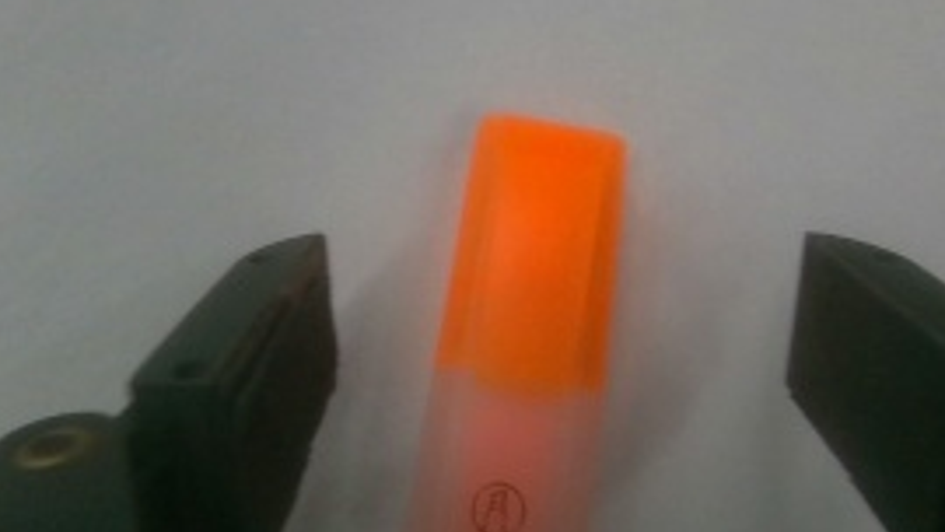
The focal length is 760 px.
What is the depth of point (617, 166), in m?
0.116
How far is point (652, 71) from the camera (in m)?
0.138
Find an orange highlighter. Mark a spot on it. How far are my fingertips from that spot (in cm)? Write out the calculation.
Where the fingertips would meet: at (555, 288), depth ≈ 11.4 cm
Orange highlighter: at (498, 523), depth ≈ 9.9 cm
Ahead = object depth - fingertip depth = 9.9 - 11.4 = -1.5 cm
Right of the fingertips ≈ -0.9 cm
Down from the fingertips ≈ 3.0 cm
Total distance = sqrt(ahead^2 + right^2 + down^2) = sqrt((-1.5)^2 + (-0.9)^2 + 3.0^2) = 3.5 cm
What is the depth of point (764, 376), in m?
0.125
